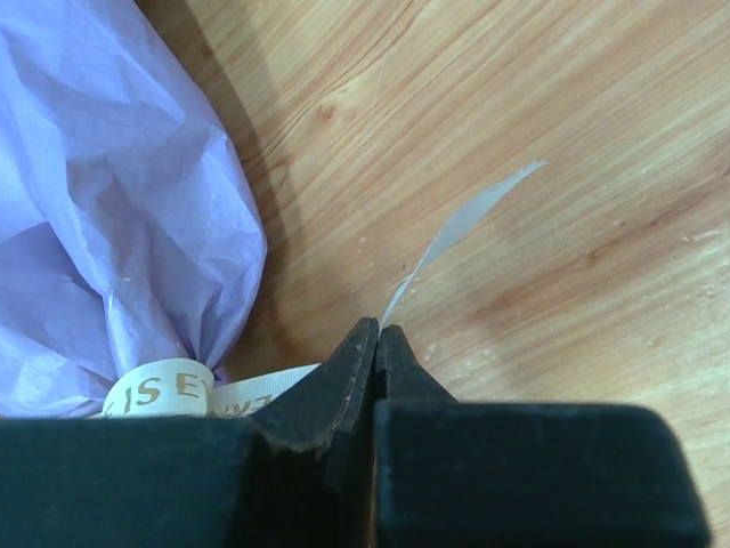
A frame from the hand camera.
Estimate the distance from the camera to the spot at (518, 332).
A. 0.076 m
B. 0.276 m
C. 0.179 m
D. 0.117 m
C
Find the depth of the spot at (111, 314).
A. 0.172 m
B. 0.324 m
A
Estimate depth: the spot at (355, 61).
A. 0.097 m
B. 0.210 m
B
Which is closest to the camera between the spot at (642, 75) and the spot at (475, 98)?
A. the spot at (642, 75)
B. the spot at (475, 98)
A
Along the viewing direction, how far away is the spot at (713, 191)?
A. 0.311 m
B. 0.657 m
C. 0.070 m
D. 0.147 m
D
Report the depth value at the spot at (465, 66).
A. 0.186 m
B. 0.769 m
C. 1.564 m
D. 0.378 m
A
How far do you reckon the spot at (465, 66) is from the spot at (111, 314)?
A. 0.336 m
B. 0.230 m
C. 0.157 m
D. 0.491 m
C
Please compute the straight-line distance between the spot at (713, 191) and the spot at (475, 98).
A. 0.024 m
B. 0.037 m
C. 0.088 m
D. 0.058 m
C
